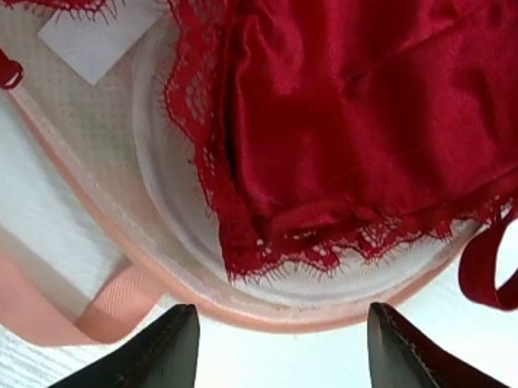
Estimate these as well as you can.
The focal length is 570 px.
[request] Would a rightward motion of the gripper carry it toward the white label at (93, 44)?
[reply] No
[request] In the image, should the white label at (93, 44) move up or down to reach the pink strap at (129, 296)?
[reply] down
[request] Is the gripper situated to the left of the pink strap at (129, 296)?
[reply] No
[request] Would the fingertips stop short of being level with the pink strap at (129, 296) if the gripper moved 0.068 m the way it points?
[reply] No
